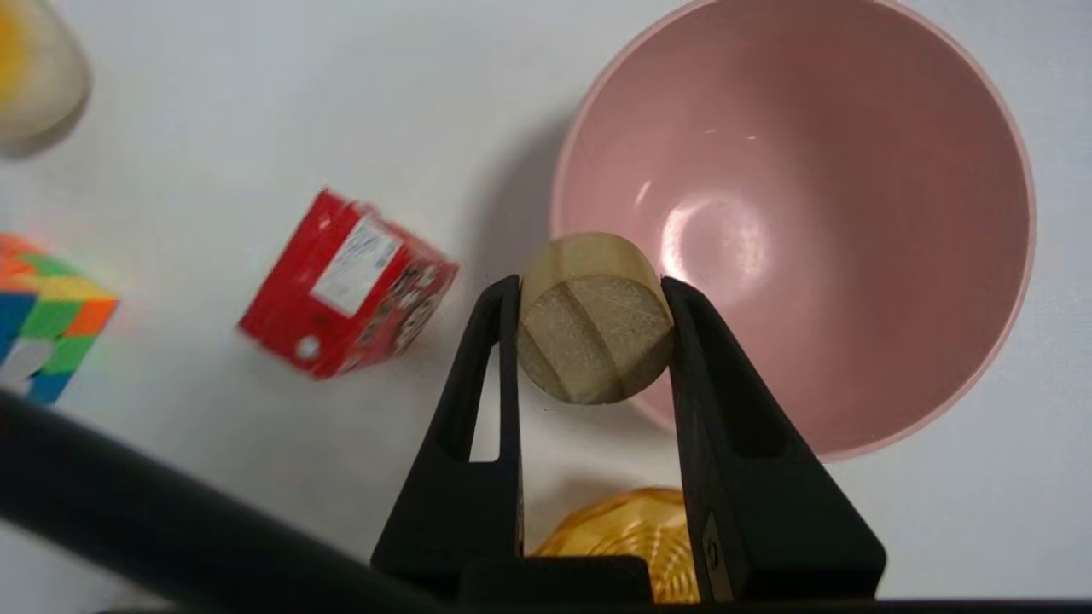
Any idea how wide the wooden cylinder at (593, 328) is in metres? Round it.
0.03
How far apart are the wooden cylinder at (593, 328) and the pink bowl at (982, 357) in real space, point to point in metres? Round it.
0.14
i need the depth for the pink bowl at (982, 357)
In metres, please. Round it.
0.17
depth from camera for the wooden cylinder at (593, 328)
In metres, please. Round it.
0.11
